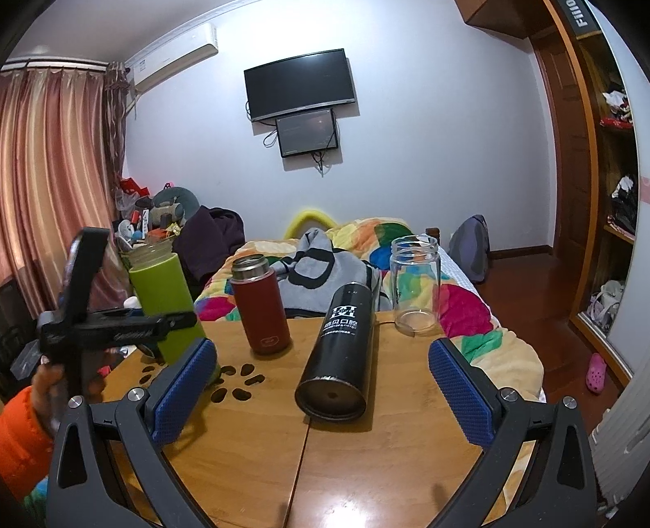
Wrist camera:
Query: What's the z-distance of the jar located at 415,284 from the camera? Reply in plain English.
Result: The z-distance from the camera to the jar located at 415,284 is 30.0 centimeters.
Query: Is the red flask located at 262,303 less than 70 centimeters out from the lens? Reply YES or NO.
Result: YES
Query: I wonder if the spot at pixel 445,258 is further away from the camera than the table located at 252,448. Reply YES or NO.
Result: YES
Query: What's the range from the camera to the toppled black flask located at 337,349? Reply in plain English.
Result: Measured from the camera, the toppled black flask located at 337,349 is 22.1 centimeters away.
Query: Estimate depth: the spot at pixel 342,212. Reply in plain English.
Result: The camera is separated from the spot at pixel 342,212 by 182.3 centimeters.
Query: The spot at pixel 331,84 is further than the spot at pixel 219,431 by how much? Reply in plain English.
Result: The range offset of the spot at pixel 331,84 beyond the spot at pixel 219,431 is 121.9 centimeters.
